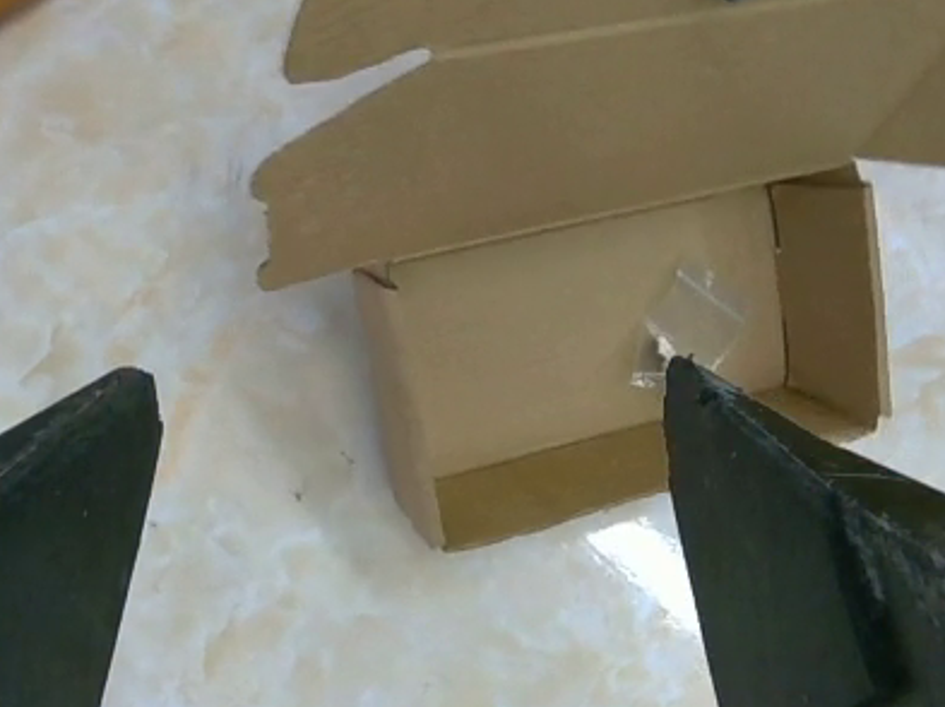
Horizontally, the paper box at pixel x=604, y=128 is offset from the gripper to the right.
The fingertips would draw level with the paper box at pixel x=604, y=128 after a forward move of 4.7 inches.
